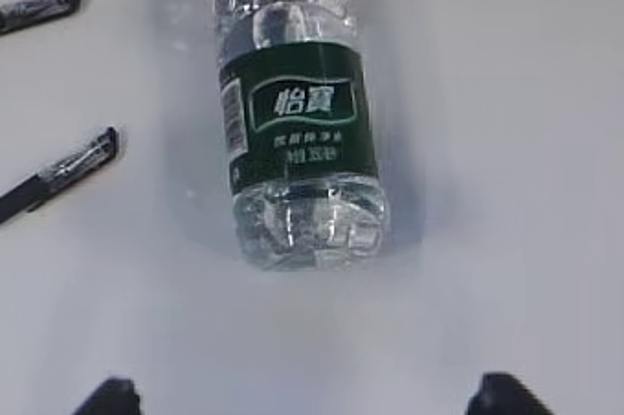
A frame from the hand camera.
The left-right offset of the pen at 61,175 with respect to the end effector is 10 centimetres left.
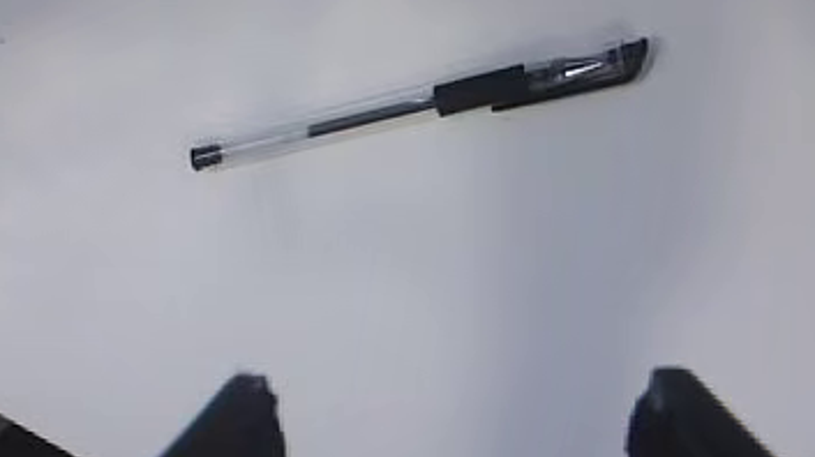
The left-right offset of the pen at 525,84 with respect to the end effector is 3 centimetres right.
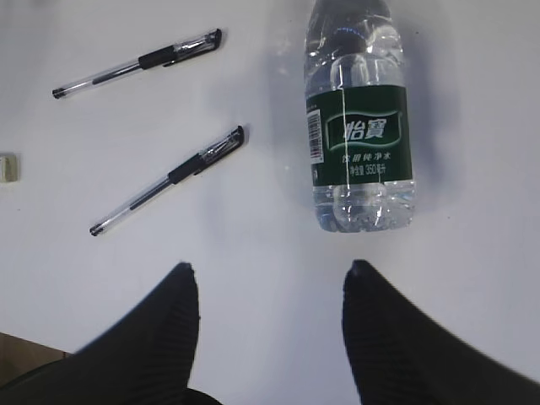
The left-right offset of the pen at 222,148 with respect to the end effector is 3 centimetres left.
